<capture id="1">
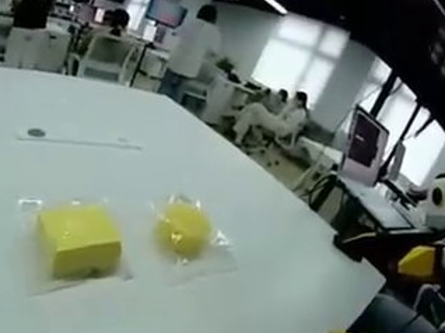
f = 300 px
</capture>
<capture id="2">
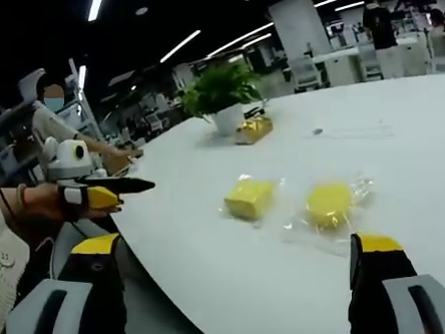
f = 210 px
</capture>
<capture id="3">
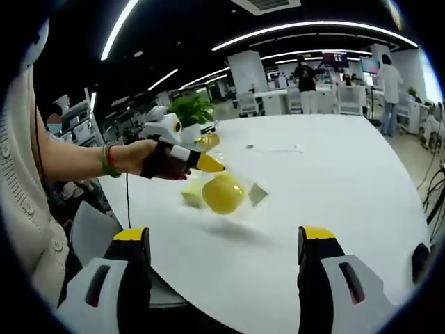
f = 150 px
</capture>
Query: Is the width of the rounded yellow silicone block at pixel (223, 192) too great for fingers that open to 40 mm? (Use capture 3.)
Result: yes
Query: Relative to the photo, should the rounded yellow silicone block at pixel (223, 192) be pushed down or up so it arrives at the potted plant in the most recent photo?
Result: up
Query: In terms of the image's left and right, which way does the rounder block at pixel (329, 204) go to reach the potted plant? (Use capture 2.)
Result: left
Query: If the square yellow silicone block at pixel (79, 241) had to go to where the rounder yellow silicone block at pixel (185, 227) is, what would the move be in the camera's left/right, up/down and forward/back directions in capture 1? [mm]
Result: right 113; up 7; forward 117
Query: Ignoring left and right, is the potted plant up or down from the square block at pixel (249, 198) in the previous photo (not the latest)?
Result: up
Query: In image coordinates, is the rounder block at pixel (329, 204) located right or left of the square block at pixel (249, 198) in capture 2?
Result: right
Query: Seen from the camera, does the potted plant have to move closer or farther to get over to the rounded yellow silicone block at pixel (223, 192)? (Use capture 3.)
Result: closer
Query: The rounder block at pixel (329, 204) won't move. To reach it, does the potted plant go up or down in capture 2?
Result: down
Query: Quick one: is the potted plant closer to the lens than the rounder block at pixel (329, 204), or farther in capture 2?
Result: farther
